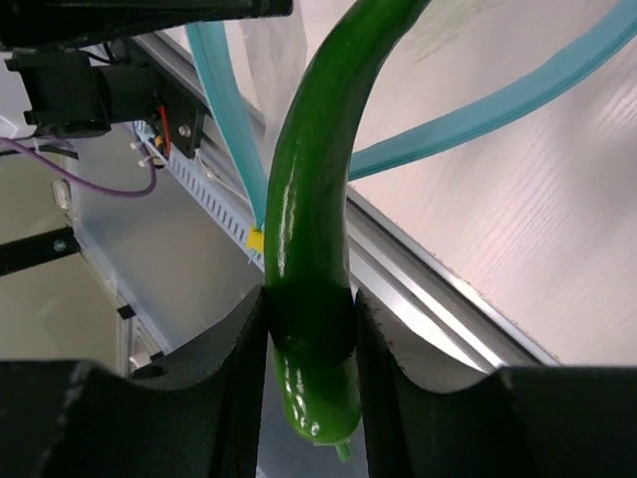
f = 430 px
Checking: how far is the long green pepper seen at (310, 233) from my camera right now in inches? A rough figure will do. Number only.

5

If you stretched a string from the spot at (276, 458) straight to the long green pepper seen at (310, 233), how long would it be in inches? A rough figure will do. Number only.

24

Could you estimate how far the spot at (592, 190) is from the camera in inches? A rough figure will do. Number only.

9

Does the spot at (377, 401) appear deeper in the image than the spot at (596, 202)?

no

